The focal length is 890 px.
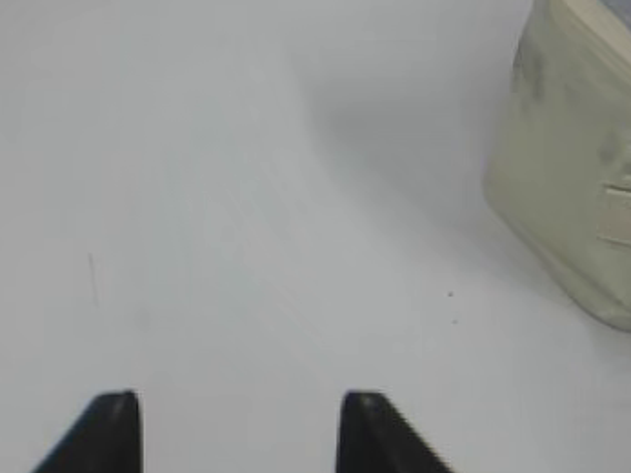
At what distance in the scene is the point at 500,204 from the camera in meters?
0.506

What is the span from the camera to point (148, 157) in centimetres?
52.0

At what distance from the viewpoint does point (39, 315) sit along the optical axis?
0.437 metres

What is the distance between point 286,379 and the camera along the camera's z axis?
1.397 feet

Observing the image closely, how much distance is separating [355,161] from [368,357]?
140mm

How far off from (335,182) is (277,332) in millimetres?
113

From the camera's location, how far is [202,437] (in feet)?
1.317

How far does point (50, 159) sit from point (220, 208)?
4.27 inches

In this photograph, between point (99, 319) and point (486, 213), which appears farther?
point (486, 213)

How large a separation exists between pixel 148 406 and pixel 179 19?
1.025 ft

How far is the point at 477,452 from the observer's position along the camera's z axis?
411 millimetres

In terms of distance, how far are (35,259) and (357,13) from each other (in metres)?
0.301

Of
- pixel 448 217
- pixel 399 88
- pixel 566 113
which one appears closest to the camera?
pixel 566 113

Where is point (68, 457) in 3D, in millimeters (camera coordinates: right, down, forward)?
(-27, 24, 95)

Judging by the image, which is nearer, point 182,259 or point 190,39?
point 182,259

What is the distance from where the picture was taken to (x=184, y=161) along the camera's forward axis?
1.710 ft

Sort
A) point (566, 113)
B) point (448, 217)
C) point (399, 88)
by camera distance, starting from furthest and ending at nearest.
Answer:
point (399, 88)
point (448, 217)
point (566, 113)

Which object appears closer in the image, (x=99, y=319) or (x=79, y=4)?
(x=99, y=319)

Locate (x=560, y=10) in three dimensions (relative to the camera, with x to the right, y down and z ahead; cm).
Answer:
(11.0, -10.3, 42.0)

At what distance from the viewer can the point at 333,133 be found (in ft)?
1.797

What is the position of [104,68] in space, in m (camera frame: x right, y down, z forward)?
(-0.138, -0.111, 0.575)

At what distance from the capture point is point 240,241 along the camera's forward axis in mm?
482

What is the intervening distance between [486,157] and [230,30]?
0.651 ft
